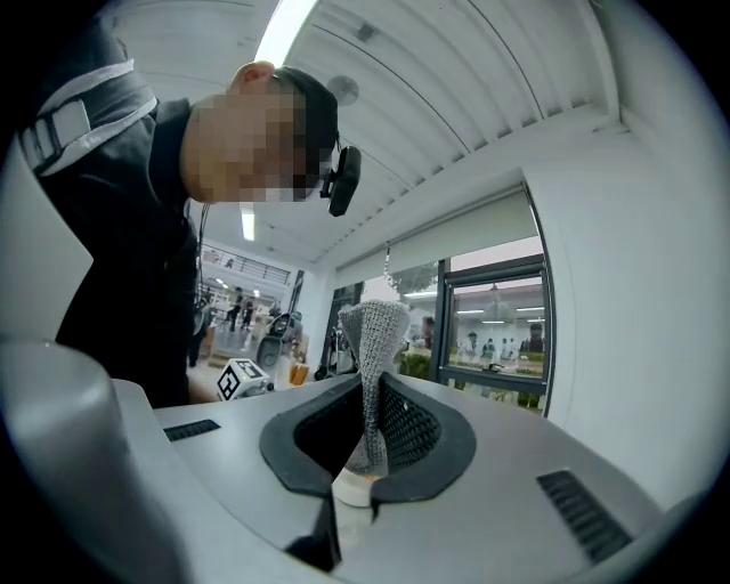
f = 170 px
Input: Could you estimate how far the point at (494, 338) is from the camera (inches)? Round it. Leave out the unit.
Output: 45
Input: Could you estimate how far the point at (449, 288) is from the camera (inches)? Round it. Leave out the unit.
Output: 60
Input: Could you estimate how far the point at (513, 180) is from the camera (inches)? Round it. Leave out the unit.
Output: 40
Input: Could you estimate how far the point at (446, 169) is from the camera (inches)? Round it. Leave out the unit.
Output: 55
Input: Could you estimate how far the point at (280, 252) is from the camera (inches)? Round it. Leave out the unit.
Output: 144
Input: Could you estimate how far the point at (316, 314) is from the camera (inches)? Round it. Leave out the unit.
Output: 137
